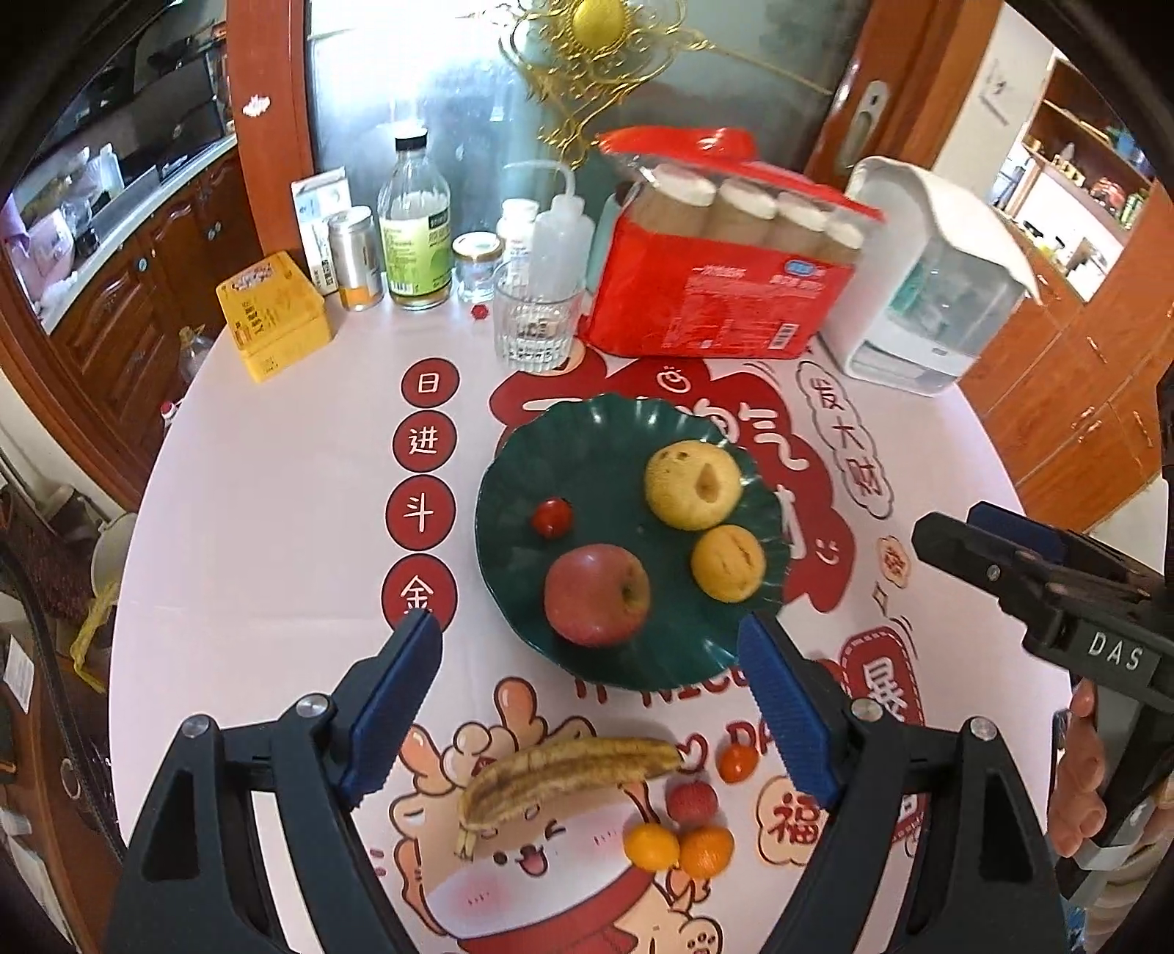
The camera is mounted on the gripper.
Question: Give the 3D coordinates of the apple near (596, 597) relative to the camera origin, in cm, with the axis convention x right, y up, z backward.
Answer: (0.7, -5.8, -25.6)

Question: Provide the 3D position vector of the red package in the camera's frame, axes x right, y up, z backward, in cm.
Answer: (8.4, 18.5, -36.5)

